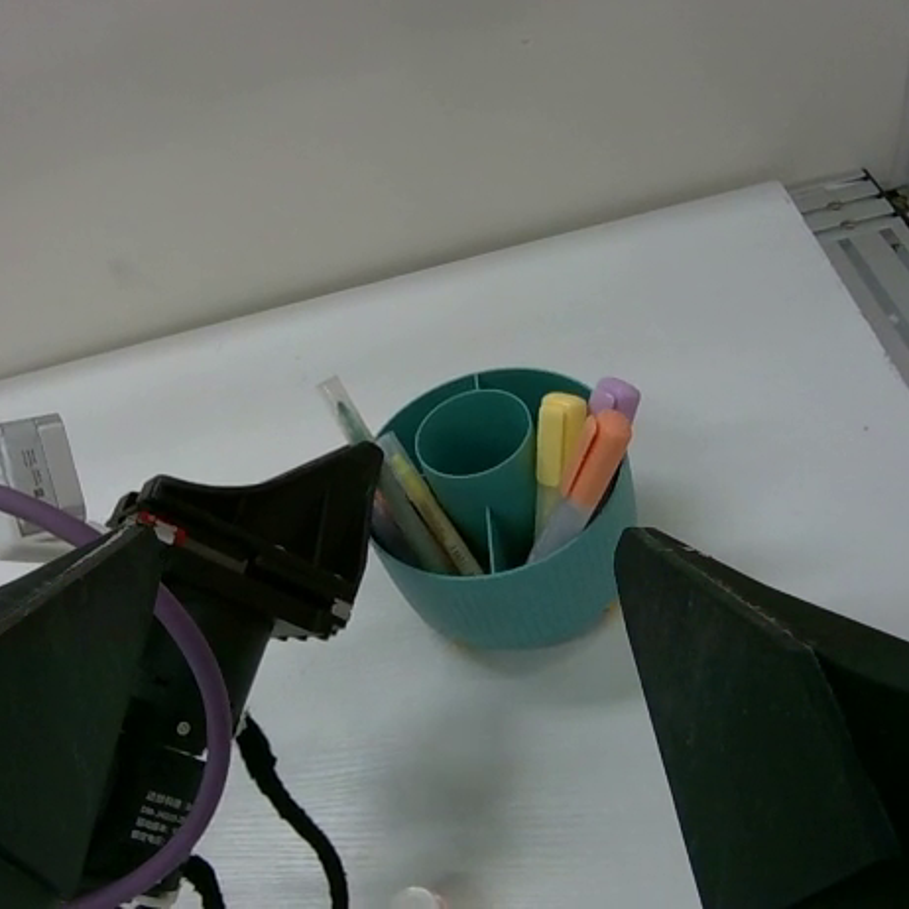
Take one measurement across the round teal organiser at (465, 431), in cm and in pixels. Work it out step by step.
Actual size ≈ 16.0 cm
Edges: (495, 647), (518, 369)
Apparent size = √((518 − 495)² + (647 − 369)²) = 279 px
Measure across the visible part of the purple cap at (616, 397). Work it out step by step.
Actual size ≈ 2.2 cm
Edges: (592, 393), (639, 402)
Apparent size = √((639 − 592)² + (402 − 393)²) = 48 px
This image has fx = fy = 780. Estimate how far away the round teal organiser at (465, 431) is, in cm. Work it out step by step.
Depth = focal length × actual size / apparent size = 780 × 16.0 / 279 = 44.7 cm
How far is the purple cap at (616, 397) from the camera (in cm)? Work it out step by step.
Depth = focal length × actual size / apparent size = 780 × 2.2 / 48 = 35.8 cm
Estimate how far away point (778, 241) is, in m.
0.60
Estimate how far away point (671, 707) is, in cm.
11.9
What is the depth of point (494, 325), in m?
0.64
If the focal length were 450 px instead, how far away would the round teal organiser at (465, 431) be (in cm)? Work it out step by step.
Depth = focal length × actual size / apparent size = 450 × 16.0 / 279 = 25.8 cm
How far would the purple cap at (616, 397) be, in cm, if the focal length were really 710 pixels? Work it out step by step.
Depth = focal length × actual size / apparent size = 710 × 2.2 / 48 = 32.5 cm
